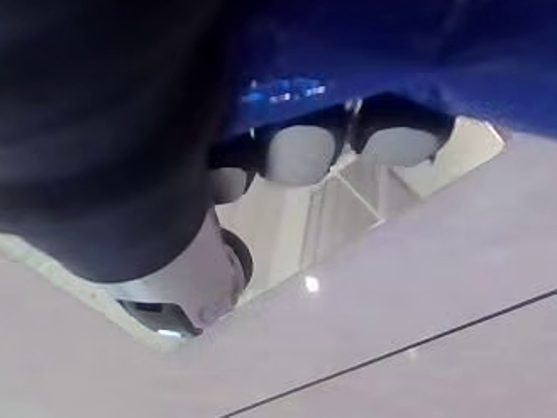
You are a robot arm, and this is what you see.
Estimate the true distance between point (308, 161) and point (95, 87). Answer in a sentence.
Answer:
distance from point (308, 161) to point (95, 87) is roughly 0.055 m
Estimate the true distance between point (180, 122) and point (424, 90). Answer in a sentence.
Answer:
distance from point (180, 122) to point (424, 90) is roughly 0.039 m
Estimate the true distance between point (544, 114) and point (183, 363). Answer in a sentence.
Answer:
distance from point (544, 114) to point (183, 363) is roughly 0.531 m
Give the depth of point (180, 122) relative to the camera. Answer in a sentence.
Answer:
Point (180, 122) lies at roughly 0.078 m from the camera.
